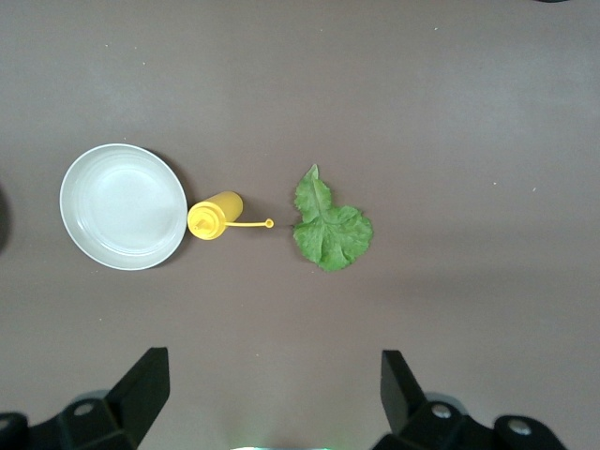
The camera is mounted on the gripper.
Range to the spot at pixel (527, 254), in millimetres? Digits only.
594
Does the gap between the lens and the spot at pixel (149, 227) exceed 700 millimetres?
No
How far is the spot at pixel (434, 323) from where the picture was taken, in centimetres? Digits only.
62.1
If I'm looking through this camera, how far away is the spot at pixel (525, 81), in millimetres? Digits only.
538
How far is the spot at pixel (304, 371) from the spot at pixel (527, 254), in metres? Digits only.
0.427
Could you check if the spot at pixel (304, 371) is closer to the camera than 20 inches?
No
